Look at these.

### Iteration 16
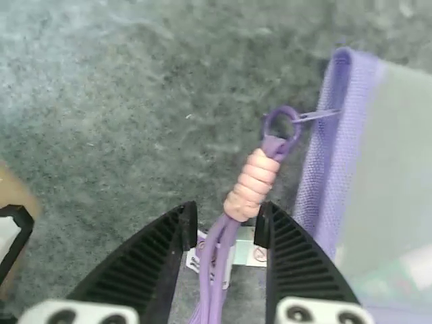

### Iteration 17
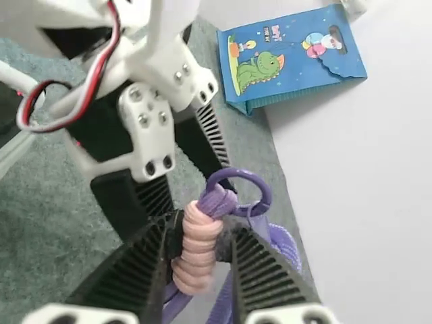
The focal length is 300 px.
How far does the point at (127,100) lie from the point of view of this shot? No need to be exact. 5 in
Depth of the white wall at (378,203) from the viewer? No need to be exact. 20 in
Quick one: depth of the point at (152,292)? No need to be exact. 3 in
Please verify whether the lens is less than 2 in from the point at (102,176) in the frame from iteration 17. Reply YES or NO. NO
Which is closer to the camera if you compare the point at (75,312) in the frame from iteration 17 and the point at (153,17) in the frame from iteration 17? the point at (75,312) in the frame from iteration 17
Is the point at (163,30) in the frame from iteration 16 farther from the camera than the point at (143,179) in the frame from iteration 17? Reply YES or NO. YES
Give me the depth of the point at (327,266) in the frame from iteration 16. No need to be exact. 4 in
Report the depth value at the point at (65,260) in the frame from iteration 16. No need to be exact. 7 in
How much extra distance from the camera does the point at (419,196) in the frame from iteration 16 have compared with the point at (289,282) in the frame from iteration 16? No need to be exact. 3 in
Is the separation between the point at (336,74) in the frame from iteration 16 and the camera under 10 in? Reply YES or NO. YES
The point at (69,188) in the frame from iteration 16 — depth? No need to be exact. 6 in
